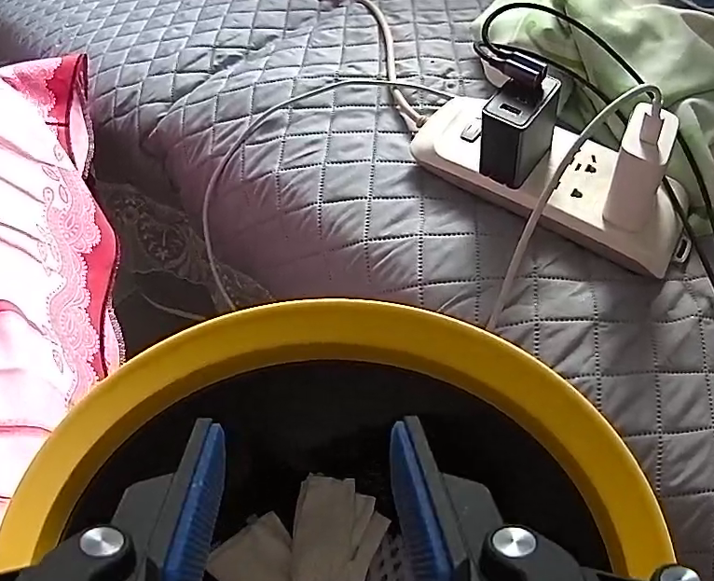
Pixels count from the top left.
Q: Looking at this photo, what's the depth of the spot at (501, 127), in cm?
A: 32.5 centimeters
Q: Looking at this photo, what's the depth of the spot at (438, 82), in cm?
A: 46.8 centimeters
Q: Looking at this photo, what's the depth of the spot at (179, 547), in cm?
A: 7.8 centimeters
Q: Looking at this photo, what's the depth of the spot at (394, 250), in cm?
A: 37.7 centimeters
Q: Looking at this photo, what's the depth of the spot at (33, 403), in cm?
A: 26.6 centimeters
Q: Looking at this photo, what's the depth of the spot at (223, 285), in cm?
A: 50.3 centimeters
